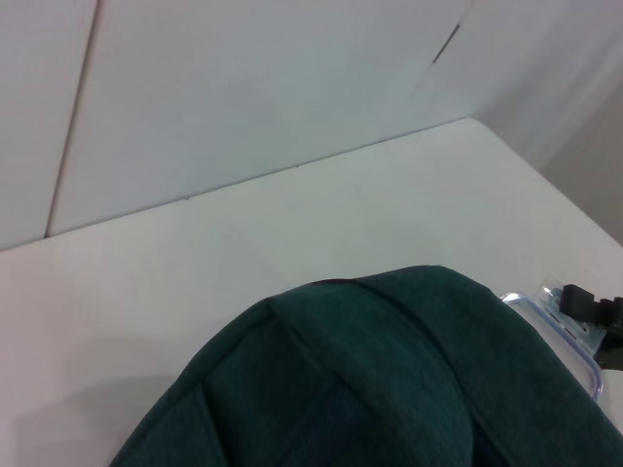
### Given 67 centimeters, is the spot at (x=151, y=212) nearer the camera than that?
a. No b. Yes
b. Yes

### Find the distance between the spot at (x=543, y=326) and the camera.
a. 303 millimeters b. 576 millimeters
b. 576 millimeters

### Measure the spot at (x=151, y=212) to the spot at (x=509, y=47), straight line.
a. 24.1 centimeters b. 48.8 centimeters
b. 48.8 centimeters

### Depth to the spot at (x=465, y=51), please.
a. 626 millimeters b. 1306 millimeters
a. 626 millimeters

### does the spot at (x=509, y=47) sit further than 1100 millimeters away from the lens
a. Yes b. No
b. No

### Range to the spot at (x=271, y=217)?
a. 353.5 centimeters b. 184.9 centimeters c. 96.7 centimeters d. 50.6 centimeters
d. 50.6 centimeters

